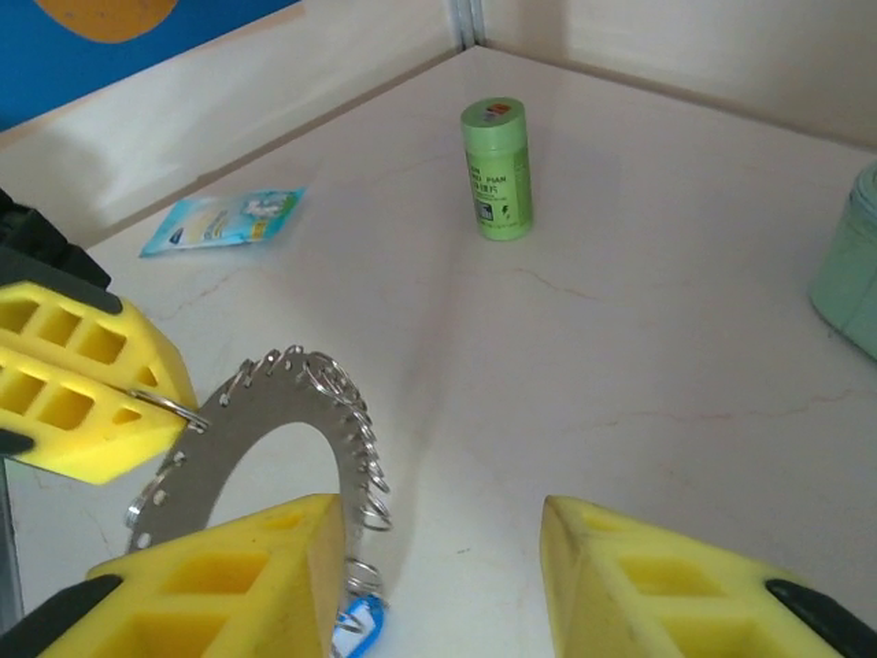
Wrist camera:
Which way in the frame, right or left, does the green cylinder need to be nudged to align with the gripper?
Left
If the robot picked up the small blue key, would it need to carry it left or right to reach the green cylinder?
Right
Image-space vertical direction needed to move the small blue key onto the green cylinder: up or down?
Up
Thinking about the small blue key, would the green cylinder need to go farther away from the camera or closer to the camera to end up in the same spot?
Closer
